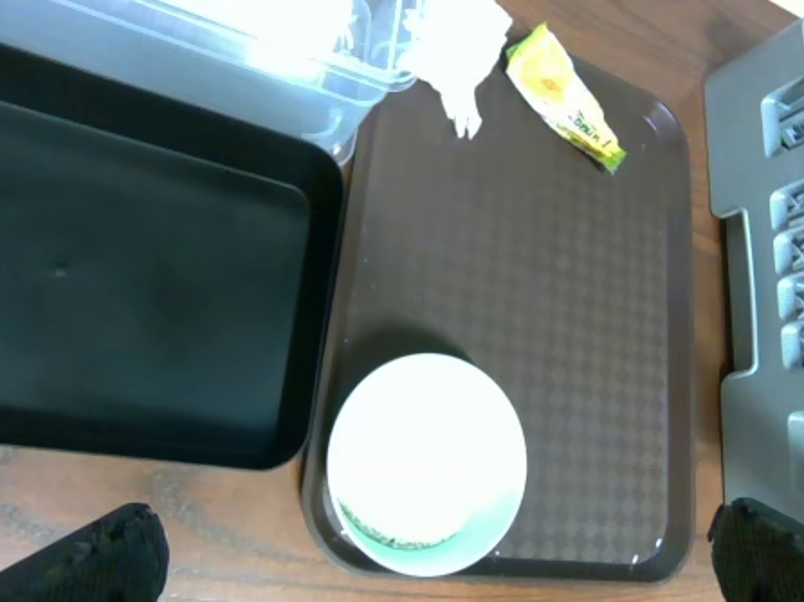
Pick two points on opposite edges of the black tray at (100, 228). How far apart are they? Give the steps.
Actual size ≈ 18.9 cm
Edges: (65, 448), (101, 80)
Size in the image = √((101 - 65)² + (448 - 80)²) = 370 px
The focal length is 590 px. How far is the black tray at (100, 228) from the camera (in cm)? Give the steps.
Distance from the camera = focal length · actual size / size in the image = 590 · 18.9 / 370 = 30.1 cm
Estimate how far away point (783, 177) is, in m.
0.49
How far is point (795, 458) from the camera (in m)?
0.44
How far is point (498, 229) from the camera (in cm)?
42.9
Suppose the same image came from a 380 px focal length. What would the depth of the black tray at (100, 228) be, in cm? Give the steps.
Distance from the camera = focal length · actual size / size in the image = 380 · 18.9 / 370 = 19.4 cm
